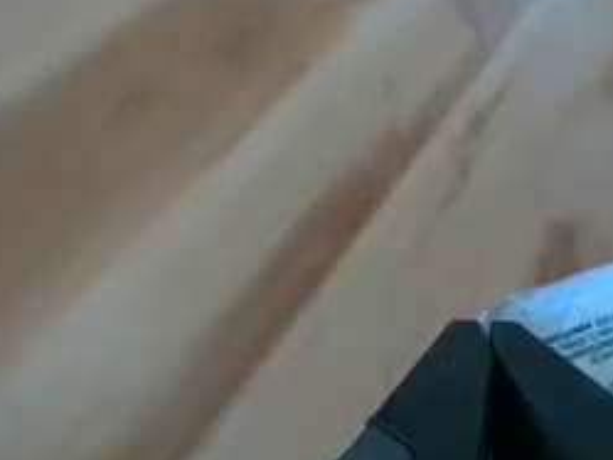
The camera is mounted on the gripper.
The surface at [513, 20] nearer to the lens than the surface at [461, 293]? Write 1 for yes and 0 for no.
0
Is the gap between the camera and the surface at [171, 161] smaller than 10 cm? Write 1 for yes and 0 for no.
0
Can you tell how far the surface at [370, 357] is from the camera? Tell me briefly.
Depth: 22.5 cm.
